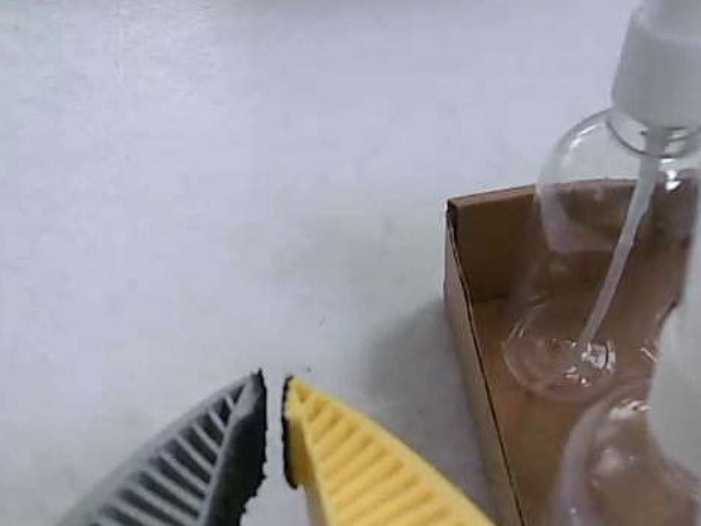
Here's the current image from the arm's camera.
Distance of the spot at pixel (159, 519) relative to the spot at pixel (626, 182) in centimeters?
12.1
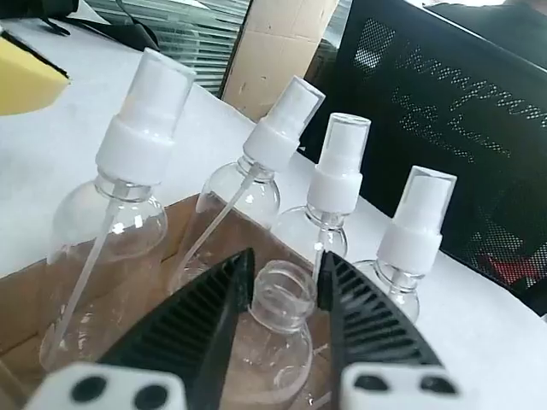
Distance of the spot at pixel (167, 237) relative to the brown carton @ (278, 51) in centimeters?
105.8
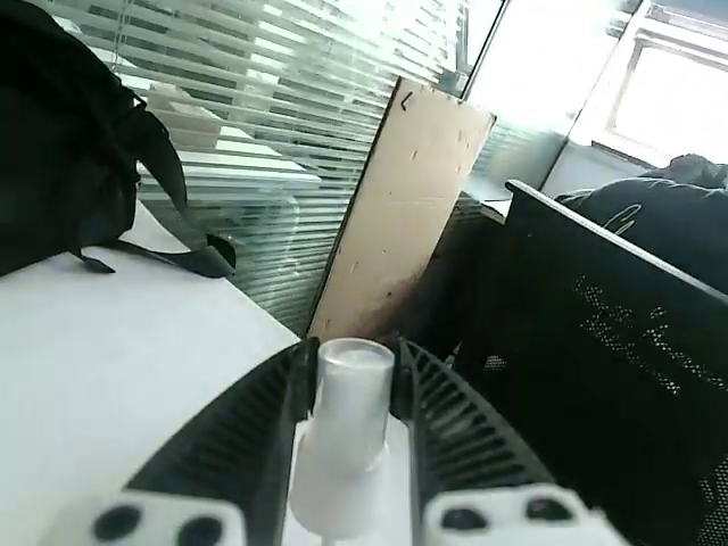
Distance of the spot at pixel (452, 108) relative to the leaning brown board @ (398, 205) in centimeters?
24.0
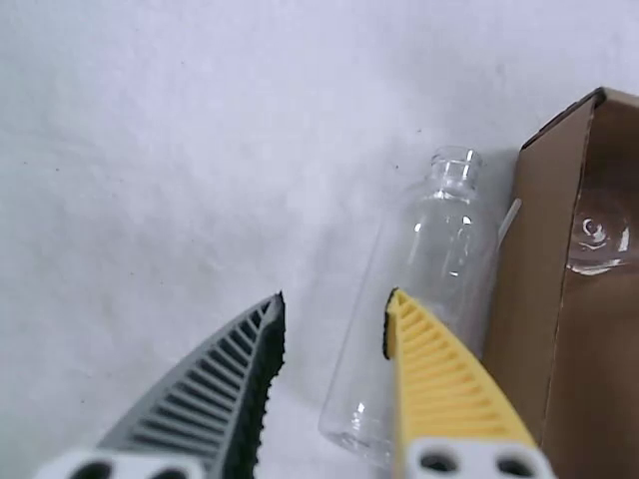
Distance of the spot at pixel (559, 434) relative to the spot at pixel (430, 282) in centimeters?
7.7
